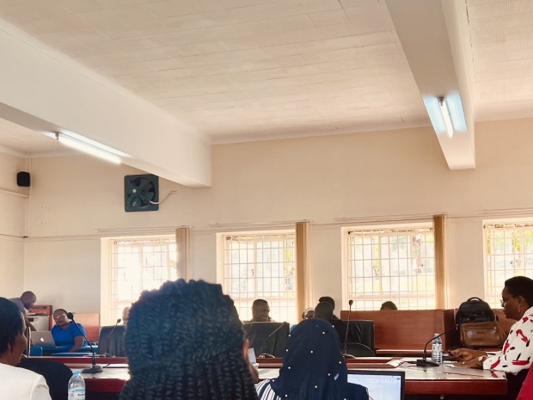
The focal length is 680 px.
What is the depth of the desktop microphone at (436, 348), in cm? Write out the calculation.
Edge pixels: (446, 332), (425, 367)
Actual size across the view: about 27.1 cm
Size in pixels = sqrt((446 - 425)^2 + (367 - 332)^2) = 41 px
Distance = focal length * actual size / size in pixels = 680 * 27.1 / 41 = 449.5 cm
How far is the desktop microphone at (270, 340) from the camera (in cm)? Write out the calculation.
Edge pixels: (272, 322), (272, 357)
Actual size across the view: about 31.4 cm
Size in pixels = 357 - 322 = 35 px
Distance = focal length * actual size / size in pixels = 680 * 31.4 / 35 = 610.1 cm
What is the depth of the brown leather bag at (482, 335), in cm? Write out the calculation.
Edge pixels: (459, 336), (505, 334)
Actual size across the view: about 38.1 cm
Size in pixels = sqrt((505 - 459)^2 + (336 - 334)^2) = 46 px
Distance = focal length * actual size / size in pixels = 680 * 38.1 / 46 = 563.2 cm
